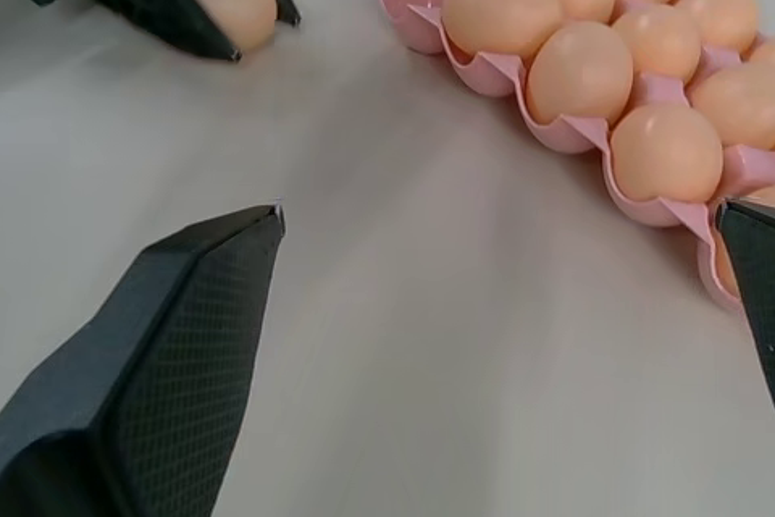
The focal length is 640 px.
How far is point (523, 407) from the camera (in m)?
0.192
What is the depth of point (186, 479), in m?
0.068
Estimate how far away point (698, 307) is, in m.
0.230
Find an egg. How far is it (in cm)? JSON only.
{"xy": [580, 76], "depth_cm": 24.3}
